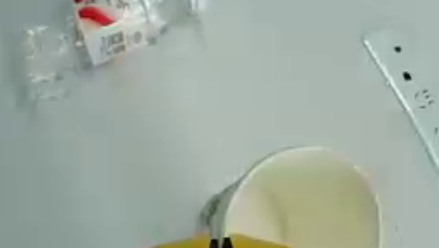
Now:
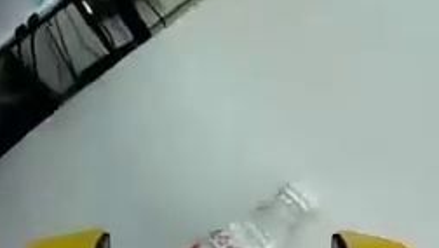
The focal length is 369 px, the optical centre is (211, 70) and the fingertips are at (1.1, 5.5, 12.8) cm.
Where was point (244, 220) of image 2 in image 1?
out of view
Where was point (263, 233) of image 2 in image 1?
[151, 6]
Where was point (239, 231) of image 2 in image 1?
out of view
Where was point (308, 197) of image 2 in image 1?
out of view
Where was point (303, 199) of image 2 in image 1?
out of view
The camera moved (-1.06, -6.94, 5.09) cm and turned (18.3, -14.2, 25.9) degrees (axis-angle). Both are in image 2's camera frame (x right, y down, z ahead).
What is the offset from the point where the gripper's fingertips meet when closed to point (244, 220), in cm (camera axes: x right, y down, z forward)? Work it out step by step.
Match in image 1: out of view, so can't triangulate
Depth ≈ 25.6 cm
Right of the camera ≈ 2.5 cm
Down from the camera ≈ 11.1 cm
From the fingertips = (right, down, depth) - fingertips = (2.5, 11.1, 25.6) - (1.1, 5.5, 12.8) = (1.4, 5.6, 12.8) cm
If I closed now, would that point be between the fingertips? no
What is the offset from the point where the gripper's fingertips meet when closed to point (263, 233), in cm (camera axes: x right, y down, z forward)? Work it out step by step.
Match in image 1: (151, 6)
Lens distortion: too large to triangulate
Depth ≈ 24.5 cm
Right of the camera ≈ 3.8 cm
Down from the camera ≈ 11.7 cm
From the fingertips = (right, down, depth) - fingertips = (3.8, 11.7, 24.5) - (1.1, 5.5, 12.8) = (2.7, 6.2, 11.7) cm
If I closed now, would that point be between the fingertips? no
